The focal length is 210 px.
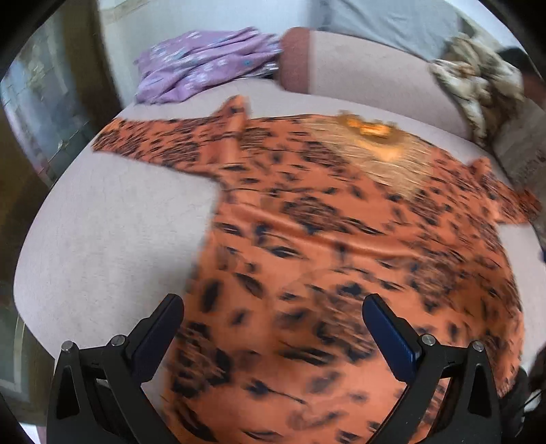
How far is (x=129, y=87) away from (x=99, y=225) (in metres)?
1.02

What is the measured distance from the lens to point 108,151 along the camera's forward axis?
344 millimetres

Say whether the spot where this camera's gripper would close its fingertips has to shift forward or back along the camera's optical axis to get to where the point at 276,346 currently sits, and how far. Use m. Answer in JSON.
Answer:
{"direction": "forward", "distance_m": 0.025}

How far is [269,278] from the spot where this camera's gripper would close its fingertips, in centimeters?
5.9

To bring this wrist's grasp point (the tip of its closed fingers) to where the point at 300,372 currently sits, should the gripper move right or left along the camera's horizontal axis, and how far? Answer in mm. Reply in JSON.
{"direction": "right", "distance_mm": 23}

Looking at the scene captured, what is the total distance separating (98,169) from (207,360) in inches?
16.41

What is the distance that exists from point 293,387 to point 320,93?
0.66 m

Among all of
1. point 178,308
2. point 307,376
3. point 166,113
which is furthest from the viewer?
point 166,113

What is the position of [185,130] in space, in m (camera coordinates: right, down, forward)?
(-0.169, -0.200, 0.349)

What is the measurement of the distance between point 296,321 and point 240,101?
33.6 centimetres

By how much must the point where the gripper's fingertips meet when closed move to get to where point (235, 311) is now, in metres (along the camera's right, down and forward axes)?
(-0.031, 0.032, 0.040)

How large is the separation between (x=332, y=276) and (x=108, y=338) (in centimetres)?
23.8

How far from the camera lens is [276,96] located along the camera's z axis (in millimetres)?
469

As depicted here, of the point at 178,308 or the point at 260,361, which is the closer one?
the point at 178,308

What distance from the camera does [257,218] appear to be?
0.22m

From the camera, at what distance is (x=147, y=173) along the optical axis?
28.4 cm

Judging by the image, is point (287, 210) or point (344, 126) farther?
point (344, 126)

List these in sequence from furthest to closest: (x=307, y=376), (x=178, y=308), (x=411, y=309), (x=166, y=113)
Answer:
(x=166, y=113), (x=411, y=309), (x=307, y=376), (x=178, y=308)

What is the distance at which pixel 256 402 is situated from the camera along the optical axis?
5.12 inches

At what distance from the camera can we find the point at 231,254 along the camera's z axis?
0.20 m

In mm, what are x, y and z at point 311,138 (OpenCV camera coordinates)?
(66, -161, 327)

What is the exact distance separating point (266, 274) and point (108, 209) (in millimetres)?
255

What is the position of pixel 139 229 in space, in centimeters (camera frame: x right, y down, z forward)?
(-16.3, -0.5, 22.1)

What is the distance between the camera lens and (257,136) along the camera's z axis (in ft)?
1.04

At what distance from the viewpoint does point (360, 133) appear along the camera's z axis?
1.130ft

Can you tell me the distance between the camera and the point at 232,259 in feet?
0.65

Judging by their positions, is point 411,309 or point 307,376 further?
point 411,309
